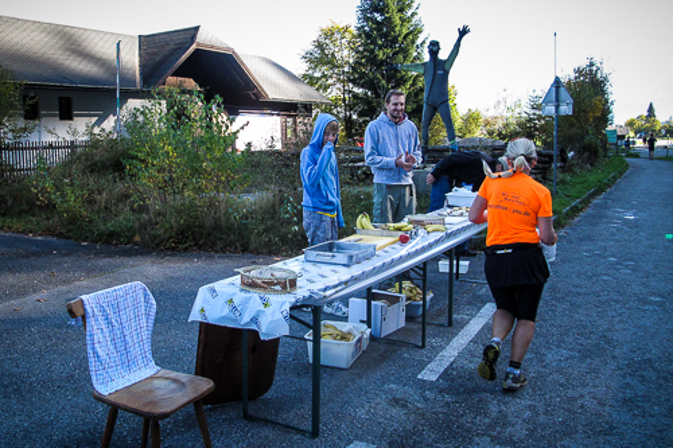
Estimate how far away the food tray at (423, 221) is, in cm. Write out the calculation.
Endpoints: (407, 220), (444, 220)
Actual size ≈ 37.2 cm
Apparent size = 444 − 407 = 37 px
Focal length ≈ 570 px
Distance = focal length × actual size / apparent size = 570 × 37.2 / 37 = 573.1 cm
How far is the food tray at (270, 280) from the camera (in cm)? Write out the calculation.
Endpoints: (235, 270), (297, 274)
Actual size ≈ 36.6 cm
Apparent size = √((297 − 235)² + (274 − 270)²) = 62 px
Distance = focal length × actual size / apparent size = 570 × 36.6 / 62 = 336.5 cm
